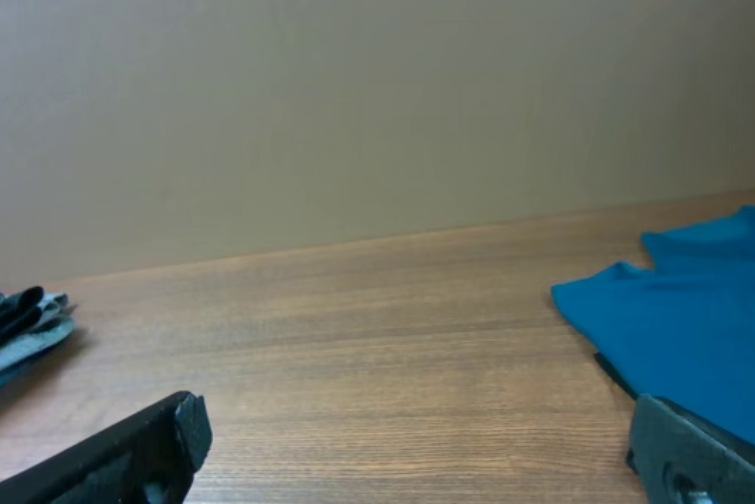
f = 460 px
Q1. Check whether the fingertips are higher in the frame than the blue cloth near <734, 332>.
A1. No.

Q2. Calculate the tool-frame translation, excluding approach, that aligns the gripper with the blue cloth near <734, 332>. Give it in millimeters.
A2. The gripper should go 234mm to the right and 129mm down.

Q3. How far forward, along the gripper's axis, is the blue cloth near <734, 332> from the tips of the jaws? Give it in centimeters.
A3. 21cm more.

